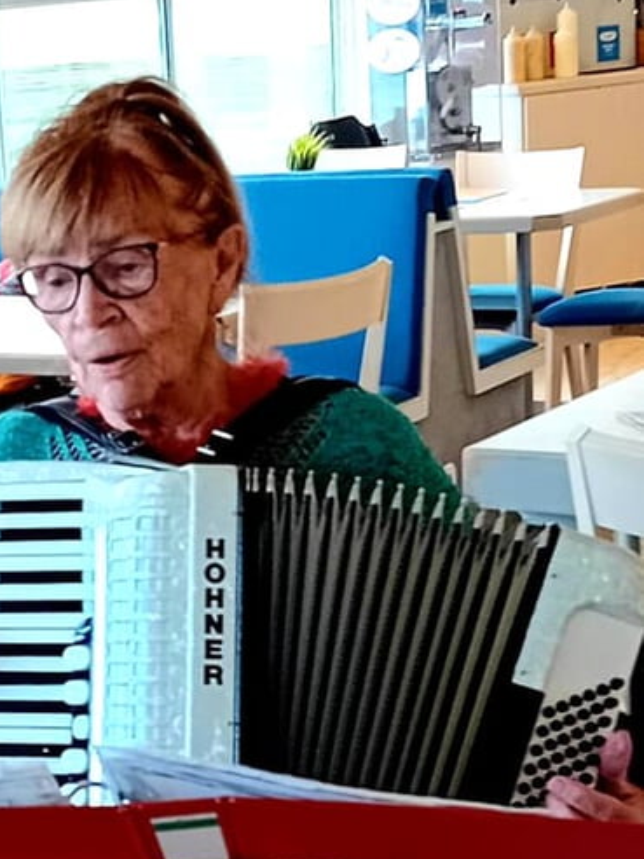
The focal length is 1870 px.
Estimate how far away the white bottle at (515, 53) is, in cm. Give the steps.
Opposite edges: (513, 28), (515, 85)
Actual size ≈ 21.6 cm
Size in the image = √((515 - 513)² + (85 - 28)²) = 57 px
Depth = focal length · actual size / size in the image = 1870 · 21.6 / 57 = 708.6 cm
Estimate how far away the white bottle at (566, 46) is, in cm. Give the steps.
Opposite edges: (565, 3), (566, 78)
Actual size ≈ 28.8 cm
Size in the image = √((566 - 565)² + (78 - 3)²) = 75 px
Depth = focal length · actual size / size in the image = 1870 · 28.8 / 75 = 718.1 cm
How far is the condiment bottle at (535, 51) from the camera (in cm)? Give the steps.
Opposite edges: (535, 28), (538, 80)
Actual size ≈ 20.0 cm
Size in the image = √((538 - 535)² + (80 - 28)²) = 52 px
Depth = focal length · actual size / size in the image = 1870 · 20.0 / 52 = 719.2 cm
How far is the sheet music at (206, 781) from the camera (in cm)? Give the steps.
Opposite edges: (115, 798), (507, 806)
Actual size ≈ 19.0 cm
Size in the image = √((507 - 115)² + (806 - 798)²) = 392 px
Depth = focal length · actual size / size in the image = 1870 · 19.0 / 392 = 90.6 cm
